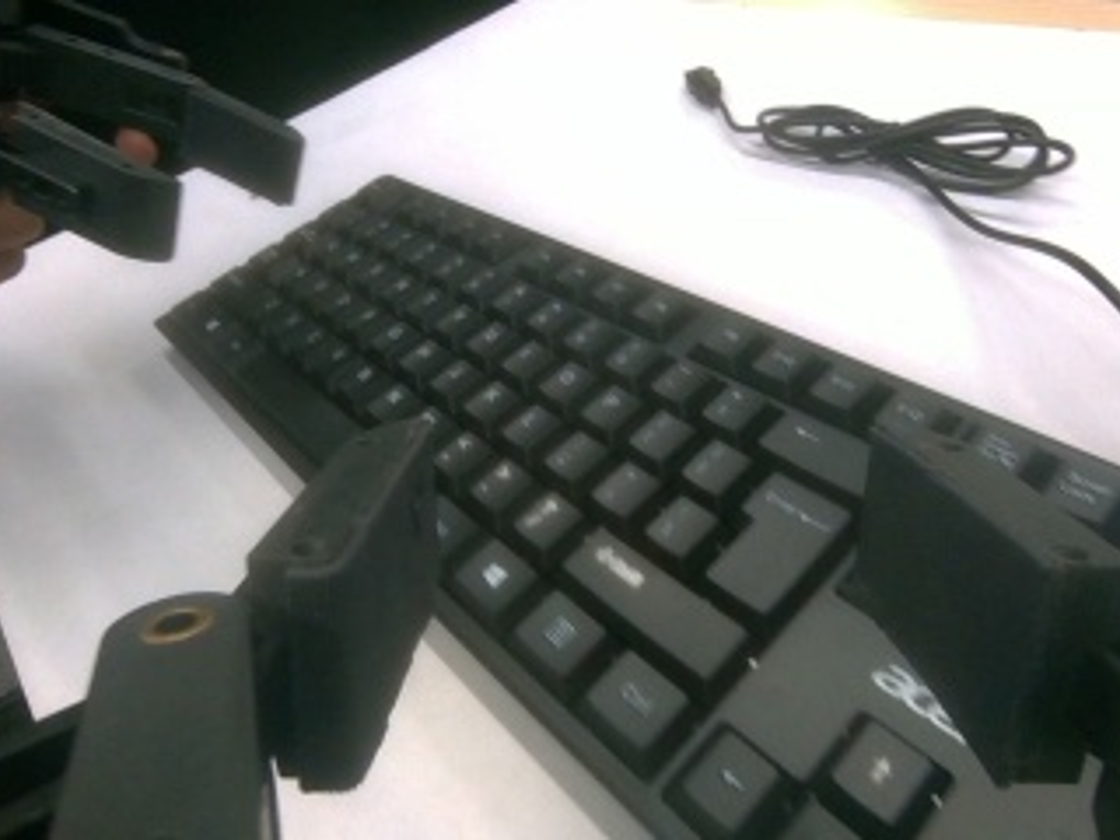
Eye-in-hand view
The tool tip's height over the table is 0.085 meters.
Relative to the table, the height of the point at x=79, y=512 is 0.000 meters.
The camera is 0.169 meters above the table.
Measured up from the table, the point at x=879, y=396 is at 0.021 meters.
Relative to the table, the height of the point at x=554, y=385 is 0.022 meters.
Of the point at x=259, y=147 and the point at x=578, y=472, the point at x=259, y=147 is higher.
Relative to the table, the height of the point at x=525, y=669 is 0.015 meters.
